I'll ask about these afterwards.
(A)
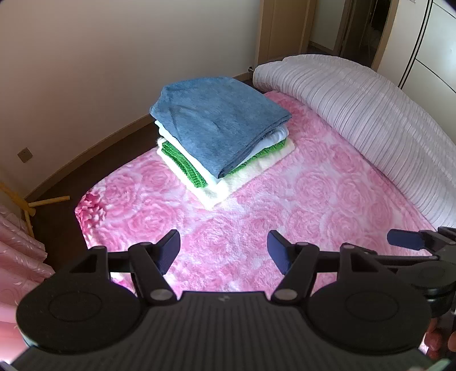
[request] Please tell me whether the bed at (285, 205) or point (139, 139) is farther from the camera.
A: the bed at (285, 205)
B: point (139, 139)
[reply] B
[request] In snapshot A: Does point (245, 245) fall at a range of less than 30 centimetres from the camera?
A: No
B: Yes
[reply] A
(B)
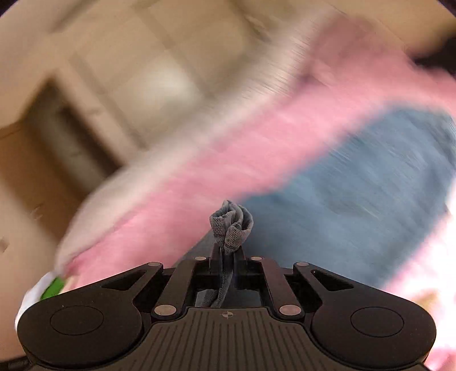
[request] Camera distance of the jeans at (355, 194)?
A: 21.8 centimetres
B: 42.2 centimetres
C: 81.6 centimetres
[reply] A
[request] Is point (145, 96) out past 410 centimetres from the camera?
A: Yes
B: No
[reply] B
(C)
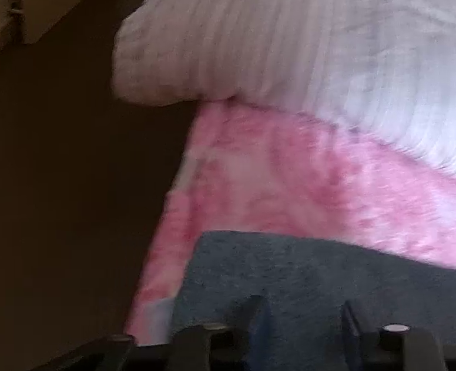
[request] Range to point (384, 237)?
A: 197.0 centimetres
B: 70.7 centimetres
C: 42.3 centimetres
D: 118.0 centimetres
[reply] C
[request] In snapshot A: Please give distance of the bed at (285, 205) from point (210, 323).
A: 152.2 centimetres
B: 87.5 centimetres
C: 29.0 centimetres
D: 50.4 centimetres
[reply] D
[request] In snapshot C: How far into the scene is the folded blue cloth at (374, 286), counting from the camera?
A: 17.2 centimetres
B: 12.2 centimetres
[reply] A
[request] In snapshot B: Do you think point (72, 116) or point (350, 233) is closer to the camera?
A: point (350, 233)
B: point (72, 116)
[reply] A
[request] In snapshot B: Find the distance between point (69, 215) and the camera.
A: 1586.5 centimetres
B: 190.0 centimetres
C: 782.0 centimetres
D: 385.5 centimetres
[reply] B
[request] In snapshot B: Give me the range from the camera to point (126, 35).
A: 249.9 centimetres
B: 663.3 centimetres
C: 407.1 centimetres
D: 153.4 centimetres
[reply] D
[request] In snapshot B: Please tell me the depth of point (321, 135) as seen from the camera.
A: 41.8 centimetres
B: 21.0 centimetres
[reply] A
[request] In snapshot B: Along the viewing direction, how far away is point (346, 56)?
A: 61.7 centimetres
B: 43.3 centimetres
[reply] A
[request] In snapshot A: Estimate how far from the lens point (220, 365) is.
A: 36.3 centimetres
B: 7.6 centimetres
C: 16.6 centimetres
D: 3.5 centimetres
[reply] D
